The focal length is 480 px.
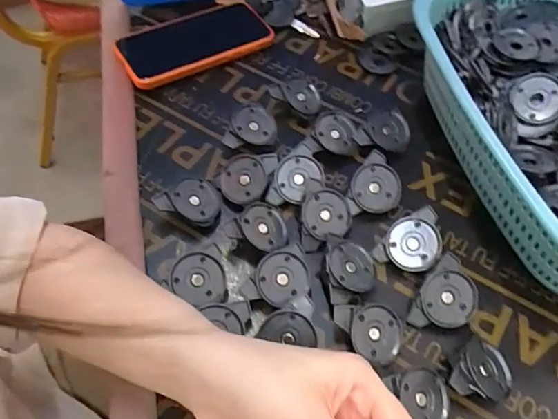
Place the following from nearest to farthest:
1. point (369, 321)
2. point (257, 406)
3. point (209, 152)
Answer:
point (257, 406)
point (369, 321)
point (209, 152)

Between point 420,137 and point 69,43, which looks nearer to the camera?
point 420,137

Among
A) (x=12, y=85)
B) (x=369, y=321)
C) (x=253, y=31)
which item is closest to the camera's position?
(x=369, y=321)

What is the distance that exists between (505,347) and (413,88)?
0.28 metres

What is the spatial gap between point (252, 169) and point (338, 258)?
0.361 feet

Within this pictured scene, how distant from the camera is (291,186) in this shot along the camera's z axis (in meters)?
0.43

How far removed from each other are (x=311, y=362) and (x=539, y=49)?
0.37 meters

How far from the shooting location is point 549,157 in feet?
1.34

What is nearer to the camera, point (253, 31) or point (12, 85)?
point (253, 31)

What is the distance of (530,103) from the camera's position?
42.5cm

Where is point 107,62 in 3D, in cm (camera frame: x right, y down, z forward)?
(-17.8, -15.2, 50.1)

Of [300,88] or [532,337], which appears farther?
[300,88]

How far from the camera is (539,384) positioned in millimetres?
352

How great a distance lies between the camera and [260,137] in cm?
46.1

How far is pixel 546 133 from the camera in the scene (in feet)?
1.38

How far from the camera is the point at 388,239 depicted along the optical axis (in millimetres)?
395

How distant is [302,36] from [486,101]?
0.24 m

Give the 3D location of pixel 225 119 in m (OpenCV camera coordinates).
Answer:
(-0.055, -0.092, 0.493)

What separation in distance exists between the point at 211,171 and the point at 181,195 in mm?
46

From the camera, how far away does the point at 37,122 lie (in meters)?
1.53

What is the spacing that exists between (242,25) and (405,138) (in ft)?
0.79

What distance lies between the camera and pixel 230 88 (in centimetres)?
51.3

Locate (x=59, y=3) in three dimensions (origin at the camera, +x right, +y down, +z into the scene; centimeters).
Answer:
(-49.1, -45.9, 108.0)
